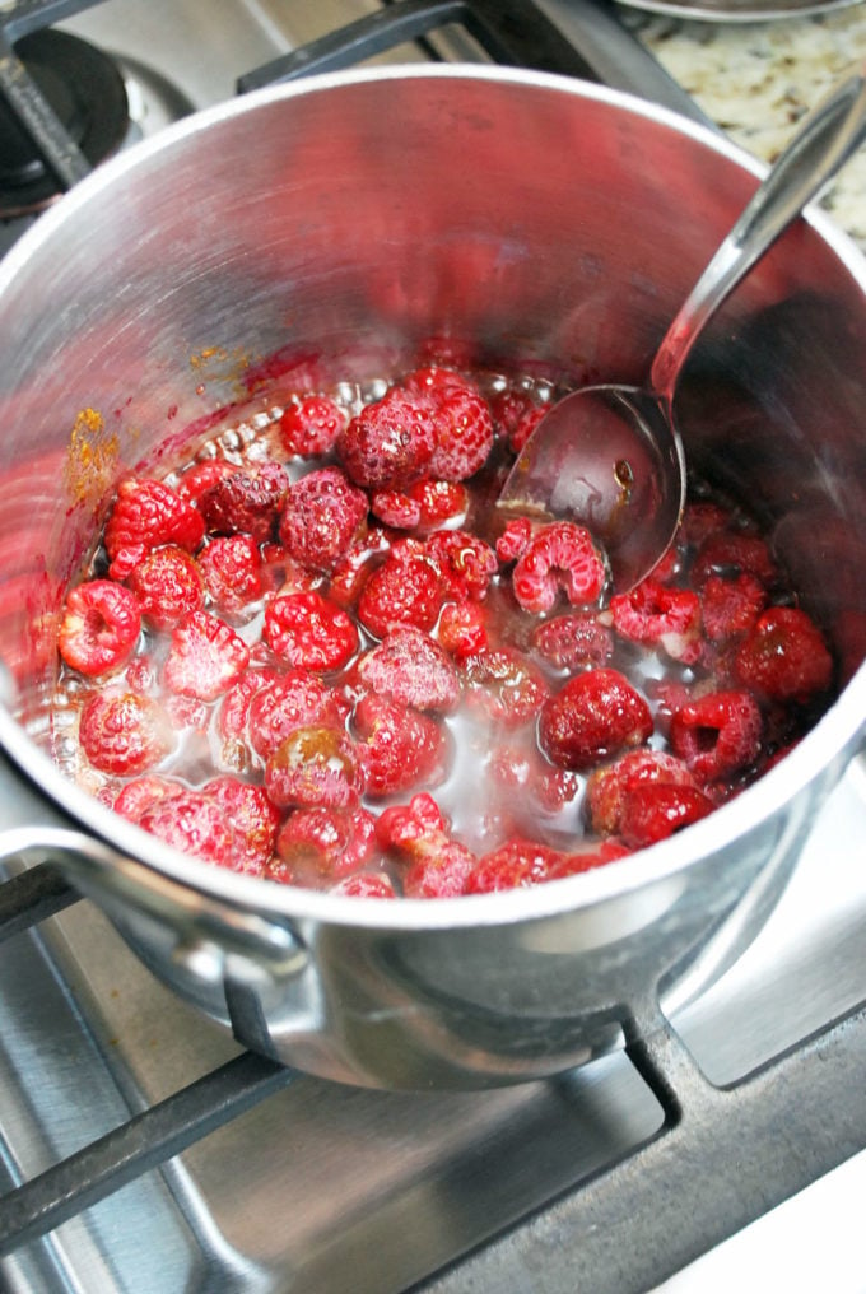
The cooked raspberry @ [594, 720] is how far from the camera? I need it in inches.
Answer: It's roughly 14.1in from the lens.
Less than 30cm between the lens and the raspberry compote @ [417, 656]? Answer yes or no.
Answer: No
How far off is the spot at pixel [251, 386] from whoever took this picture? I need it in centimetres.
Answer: I'd say 40.7cm.
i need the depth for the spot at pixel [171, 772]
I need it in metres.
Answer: Close to 0.367m.
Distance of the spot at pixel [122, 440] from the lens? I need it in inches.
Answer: 15.2in.
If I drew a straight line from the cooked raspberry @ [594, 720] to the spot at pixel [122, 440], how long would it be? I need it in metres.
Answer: 0.113m or so.
